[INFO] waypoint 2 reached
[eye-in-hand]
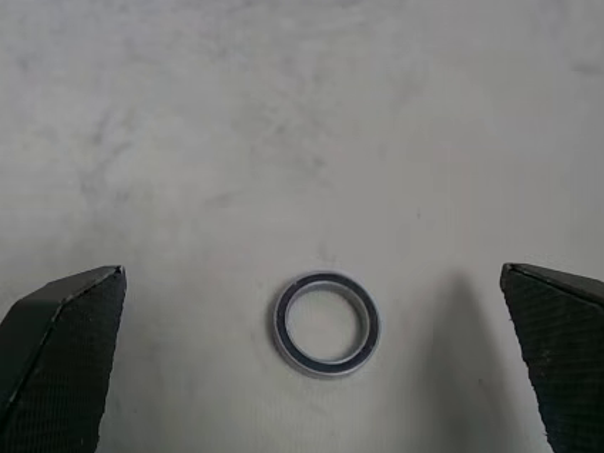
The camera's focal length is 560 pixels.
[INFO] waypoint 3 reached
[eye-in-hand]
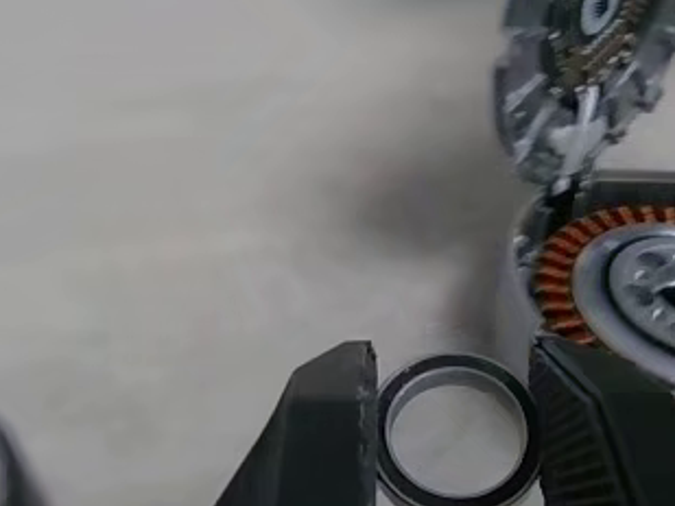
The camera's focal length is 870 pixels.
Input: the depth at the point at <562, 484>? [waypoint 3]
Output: 3.3 inches
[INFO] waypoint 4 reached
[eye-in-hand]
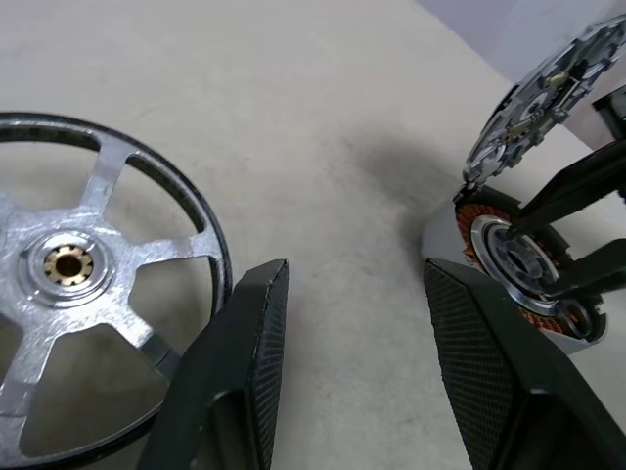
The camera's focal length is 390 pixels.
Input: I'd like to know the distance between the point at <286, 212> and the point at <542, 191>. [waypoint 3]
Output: 3.0 inches
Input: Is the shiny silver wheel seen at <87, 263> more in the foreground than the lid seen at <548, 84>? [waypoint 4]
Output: yes
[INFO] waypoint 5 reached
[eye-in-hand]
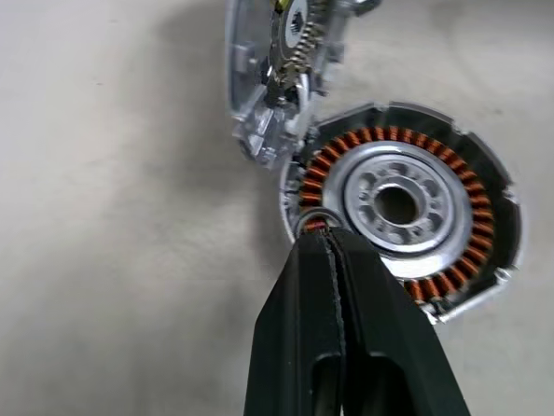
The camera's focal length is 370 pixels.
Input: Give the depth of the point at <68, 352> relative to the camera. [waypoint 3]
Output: 8.2 inches
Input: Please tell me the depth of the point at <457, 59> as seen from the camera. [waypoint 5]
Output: 8.0 inches
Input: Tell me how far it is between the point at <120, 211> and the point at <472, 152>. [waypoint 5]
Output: 6.2 inches
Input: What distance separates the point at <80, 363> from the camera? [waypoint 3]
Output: 8.1 inches
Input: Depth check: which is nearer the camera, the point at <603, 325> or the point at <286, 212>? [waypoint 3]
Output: the point at <603, 325>
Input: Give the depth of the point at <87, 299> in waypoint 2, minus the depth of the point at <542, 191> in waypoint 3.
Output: -5.4 inches
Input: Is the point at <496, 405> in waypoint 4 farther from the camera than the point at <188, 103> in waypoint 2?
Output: no
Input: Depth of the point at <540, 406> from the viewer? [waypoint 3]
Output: 3.6 inches
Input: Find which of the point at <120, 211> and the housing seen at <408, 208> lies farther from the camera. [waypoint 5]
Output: the point at <120, 211>
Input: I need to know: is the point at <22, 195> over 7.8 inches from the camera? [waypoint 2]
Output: no
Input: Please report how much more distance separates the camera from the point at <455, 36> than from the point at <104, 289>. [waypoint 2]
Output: 2.8 inches
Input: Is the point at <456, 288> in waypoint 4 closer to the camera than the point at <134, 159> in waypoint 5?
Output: yes
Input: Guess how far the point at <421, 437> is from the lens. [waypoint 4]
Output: 5.2 inches
